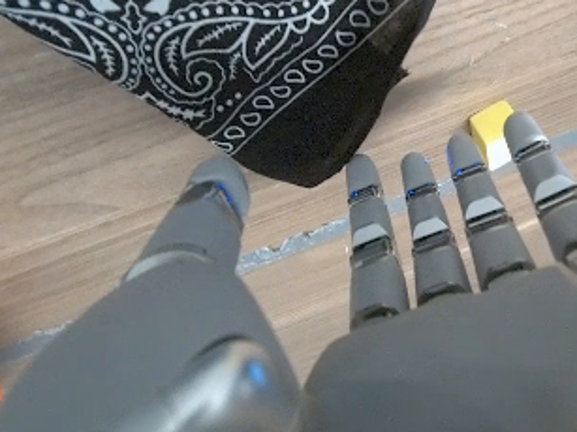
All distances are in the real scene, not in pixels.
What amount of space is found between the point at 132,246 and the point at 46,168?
0.218 ft

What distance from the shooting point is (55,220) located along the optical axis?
25.0 cm

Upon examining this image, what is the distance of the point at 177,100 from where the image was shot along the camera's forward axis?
7.76 inches

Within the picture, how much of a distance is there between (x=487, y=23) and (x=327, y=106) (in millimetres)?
95

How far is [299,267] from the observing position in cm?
33.0

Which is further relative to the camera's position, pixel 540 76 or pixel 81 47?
pixel 540 76

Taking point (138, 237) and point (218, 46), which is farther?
point (138, 237)

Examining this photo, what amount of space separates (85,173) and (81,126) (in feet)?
0.088

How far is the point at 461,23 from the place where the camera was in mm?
199

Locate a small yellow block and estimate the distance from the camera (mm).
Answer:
(491, 123), 238 mm

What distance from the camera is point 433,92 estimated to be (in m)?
0.230

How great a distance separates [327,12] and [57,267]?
0.204m

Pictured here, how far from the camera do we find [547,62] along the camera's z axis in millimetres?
227

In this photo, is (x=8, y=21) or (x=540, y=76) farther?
(x=540, y=76)

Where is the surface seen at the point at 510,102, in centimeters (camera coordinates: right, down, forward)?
(14.3, -6.8, 24.4)

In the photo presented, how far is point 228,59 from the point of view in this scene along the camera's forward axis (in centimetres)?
18.9

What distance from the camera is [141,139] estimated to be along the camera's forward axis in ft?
0.727

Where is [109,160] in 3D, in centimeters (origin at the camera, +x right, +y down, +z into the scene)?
(-8.3, -2.6, 22.8)
